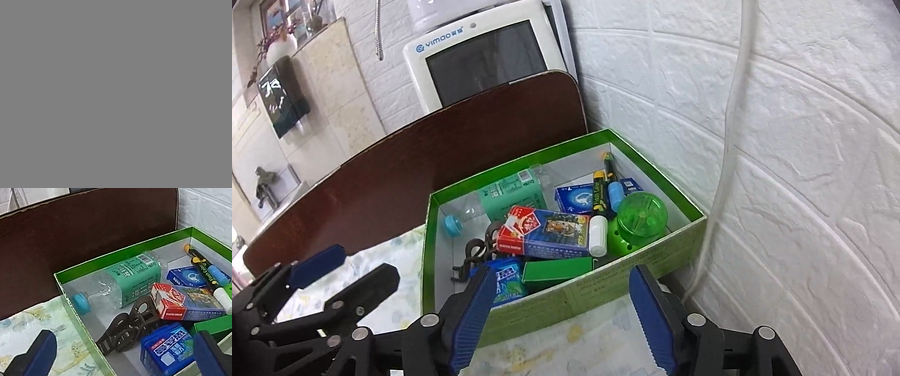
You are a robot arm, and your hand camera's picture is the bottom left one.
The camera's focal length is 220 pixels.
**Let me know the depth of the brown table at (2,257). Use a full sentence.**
From the lens, the brown table at (2,257) is about 25.4 centimeters away.

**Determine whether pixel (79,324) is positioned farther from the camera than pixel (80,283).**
no

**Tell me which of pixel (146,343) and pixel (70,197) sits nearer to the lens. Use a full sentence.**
Between pixel (146,343) and pixel (70,197), the lens is nearest to pixel (146,343).

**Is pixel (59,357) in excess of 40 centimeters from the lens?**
no

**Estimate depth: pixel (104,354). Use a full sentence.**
Pixel (104,354) lies at roughly 27.3 centimeters from the camera.

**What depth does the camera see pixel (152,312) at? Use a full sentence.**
Pixel (152,312) sits 26.6 centimeters from the camera.

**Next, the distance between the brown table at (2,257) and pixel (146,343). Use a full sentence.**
The straight-line distance between the brown table at (2,257) and pixel (146,343) is 20.6 centimeters.

